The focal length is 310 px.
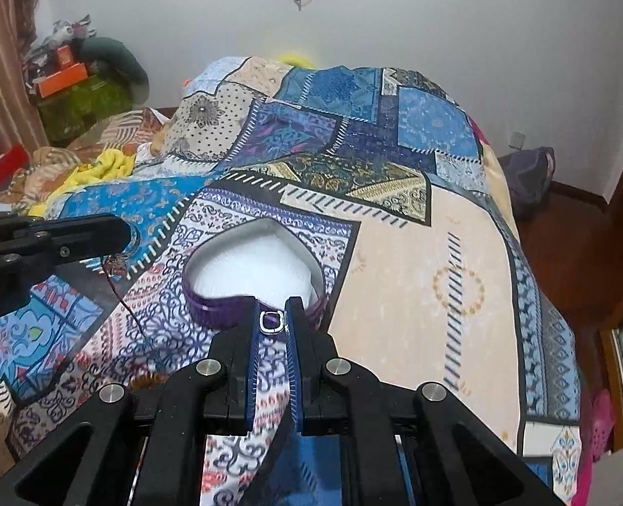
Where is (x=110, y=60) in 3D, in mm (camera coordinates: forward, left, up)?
(1166, 1049, 1035)

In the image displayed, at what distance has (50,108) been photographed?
110.3 centimetres

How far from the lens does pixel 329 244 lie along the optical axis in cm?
28.0

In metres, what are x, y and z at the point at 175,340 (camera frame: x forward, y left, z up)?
(0.199, 0.094, -0.064)

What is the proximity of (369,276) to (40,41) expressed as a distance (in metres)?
2.167

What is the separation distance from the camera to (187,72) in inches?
54.94

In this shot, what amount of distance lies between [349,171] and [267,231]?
0.152m

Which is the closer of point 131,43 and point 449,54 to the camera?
point 449,54

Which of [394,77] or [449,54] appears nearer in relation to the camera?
[394,77]

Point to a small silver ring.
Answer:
(272, 322)

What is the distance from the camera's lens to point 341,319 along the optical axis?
0.230m

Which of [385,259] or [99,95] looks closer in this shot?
[385,259]

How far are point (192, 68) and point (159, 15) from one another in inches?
15.11

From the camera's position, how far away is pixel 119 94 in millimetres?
1365

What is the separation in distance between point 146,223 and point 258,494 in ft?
0.919

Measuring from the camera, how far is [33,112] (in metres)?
1.119

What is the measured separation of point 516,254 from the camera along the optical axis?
0.279 metres

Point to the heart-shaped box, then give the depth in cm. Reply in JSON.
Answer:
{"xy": [256, 273], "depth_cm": 22.5}

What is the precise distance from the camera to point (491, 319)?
0.232m

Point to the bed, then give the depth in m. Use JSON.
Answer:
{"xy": [417, 261], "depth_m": 0.276}
